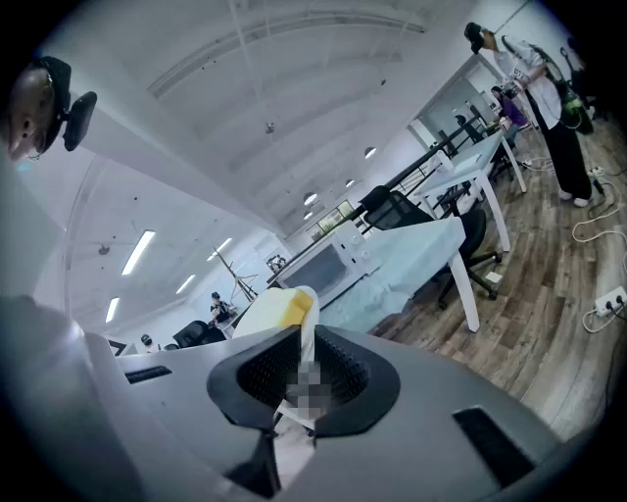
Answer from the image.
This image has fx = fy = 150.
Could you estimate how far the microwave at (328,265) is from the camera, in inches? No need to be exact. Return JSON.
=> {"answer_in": 26}
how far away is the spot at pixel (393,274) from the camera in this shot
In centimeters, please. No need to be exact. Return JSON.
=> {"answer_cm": 50}
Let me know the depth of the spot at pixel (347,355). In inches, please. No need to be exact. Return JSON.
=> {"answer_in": 3}
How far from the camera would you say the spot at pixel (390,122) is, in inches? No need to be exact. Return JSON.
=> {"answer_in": 150}
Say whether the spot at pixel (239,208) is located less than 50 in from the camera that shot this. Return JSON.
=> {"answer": false}
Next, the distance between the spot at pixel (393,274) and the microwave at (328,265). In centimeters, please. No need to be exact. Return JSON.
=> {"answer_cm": 28}
